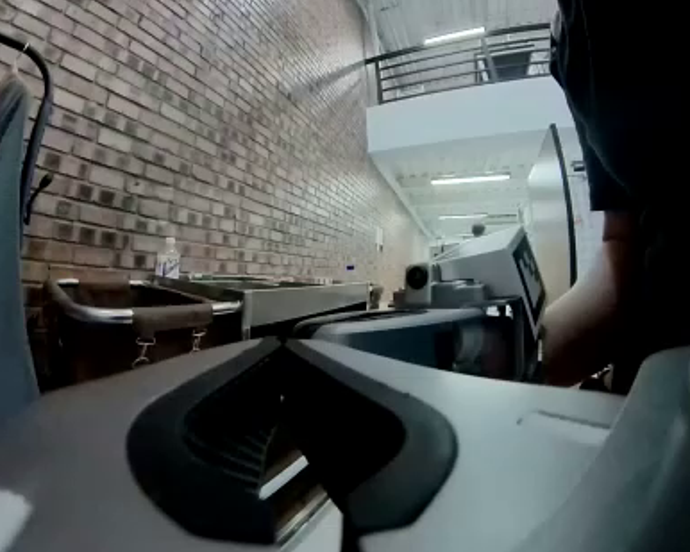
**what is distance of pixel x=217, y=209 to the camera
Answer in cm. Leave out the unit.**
99.6

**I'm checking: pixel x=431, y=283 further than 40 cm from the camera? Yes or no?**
No

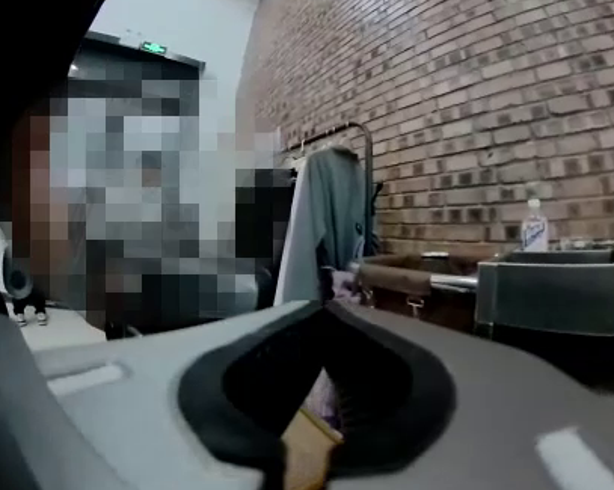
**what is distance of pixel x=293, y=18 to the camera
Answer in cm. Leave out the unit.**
153.4

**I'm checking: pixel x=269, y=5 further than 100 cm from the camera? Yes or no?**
Yes

